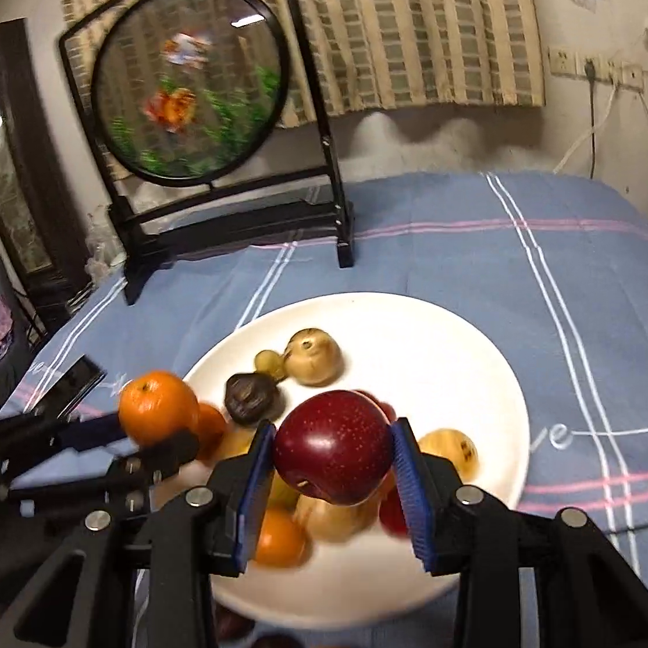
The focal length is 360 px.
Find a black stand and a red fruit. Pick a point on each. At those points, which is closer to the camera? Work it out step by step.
Black stand: at (303, 219), depth ≈ 45.8 cm
Red fruit: at (333, 447), depth ≈ 9.9 cm
Comparison: 9.9 < 45.8
Answer: red fruit
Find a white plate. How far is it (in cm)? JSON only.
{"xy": [416, 355], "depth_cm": 27.2}
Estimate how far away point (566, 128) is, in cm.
74.7
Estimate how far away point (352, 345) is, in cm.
29.7
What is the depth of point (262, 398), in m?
0.253
